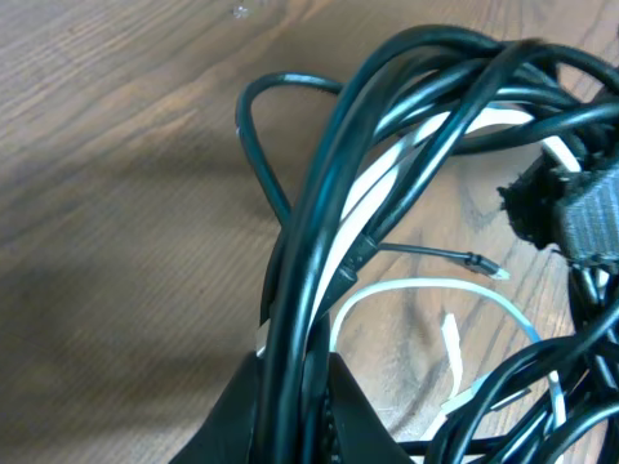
The nearer to the camera, of pixel [222, 404] and pixel [293, 116], is pixel [222, 404].
The actual distance between pixel [293, 116] and pixel [401, 105] is close to 24 centimetres.
Of pixel [401, 105] and pixel [547, 307], the more distant from the viewpoint is pixel [547, 307].
The distance between the lens and pixel [240, 62] is 33 centimetres.
From the lens, pixel [412, 142] is about 9 centimetres away.
The depth at pixel [14, 205] is 24 centimetres.
